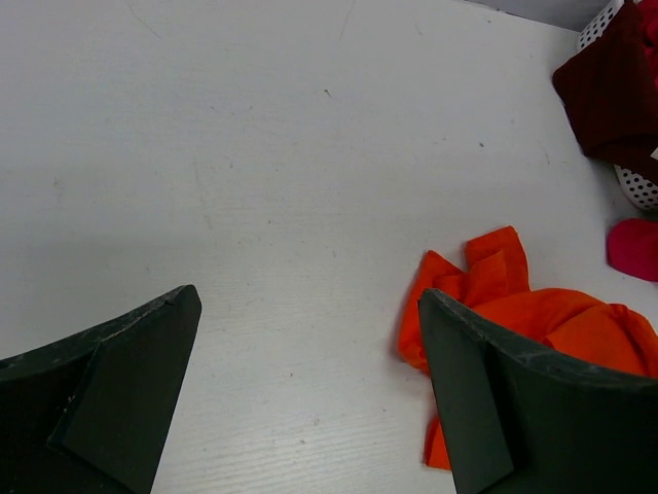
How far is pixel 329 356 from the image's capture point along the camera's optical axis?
0.365 metres

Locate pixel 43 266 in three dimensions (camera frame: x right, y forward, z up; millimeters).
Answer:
(-211, 303, -11)

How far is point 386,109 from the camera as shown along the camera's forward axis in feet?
1.503

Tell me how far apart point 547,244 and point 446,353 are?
45.5 centimetres

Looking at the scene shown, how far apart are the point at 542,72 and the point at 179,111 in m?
0.515

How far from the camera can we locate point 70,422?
0.077 metres

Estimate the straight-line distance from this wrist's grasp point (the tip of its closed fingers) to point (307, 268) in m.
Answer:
0.229

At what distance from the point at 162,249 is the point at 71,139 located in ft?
0.388

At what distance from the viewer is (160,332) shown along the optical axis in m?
0.117

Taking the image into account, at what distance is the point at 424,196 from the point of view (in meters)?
0.448

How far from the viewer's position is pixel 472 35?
54.4cm

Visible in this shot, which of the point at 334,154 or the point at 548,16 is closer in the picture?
the point at 334,154

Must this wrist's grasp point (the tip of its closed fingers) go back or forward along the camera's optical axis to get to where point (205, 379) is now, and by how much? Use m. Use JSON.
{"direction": "forward", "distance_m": 0.175}

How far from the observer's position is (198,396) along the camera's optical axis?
0.319m

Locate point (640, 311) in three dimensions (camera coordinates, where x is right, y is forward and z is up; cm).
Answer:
(42.3, 53.0, -8.0)

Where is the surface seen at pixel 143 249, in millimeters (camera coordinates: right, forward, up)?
(-147, 331, 1)

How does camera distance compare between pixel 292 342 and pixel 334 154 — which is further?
pixel 334 154

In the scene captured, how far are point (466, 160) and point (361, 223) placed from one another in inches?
6.81

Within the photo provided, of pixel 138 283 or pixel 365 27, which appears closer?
pixel 138 283

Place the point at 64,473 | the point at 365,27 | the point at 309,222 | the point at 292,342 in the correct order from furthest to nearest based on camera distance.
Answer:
the point at 365,27, the point at 309,222, the point at 292,342, the point at 64,473

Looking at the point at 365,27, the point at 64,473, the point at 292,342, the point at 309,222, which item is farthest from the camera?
the point at 365,27

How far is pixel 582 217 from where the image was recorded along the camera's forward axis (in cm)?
53.5

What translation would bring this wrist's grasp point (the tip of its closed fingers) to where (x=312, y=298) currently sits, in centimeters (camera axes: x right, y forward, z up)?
(-0.3, 22.3, -2.7)

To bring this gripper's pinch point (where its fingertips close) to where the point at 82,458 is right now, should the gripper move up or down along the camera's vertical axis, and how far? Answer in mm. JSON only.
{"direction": "down", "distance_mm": 25}

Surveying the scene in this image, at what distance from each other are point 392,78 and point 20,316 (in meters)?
0.433

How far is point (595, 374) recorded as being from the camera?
0.070 meters

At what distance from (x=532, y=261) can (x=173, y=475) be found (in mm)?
436
